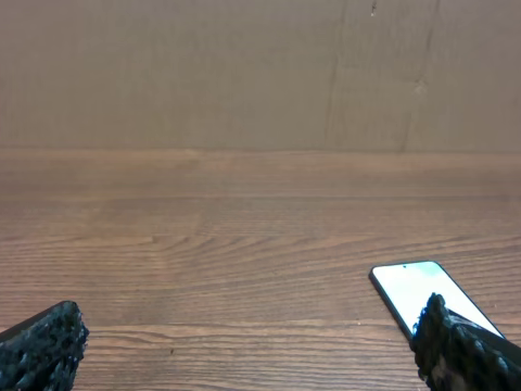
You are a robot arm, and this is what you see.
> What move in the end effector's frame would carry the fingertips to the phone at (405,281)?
Right by 5.7 inches, down by 6.0 inches, forward by 7.8 inches.
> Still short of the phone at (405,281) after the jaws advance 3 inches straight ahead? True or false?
True.
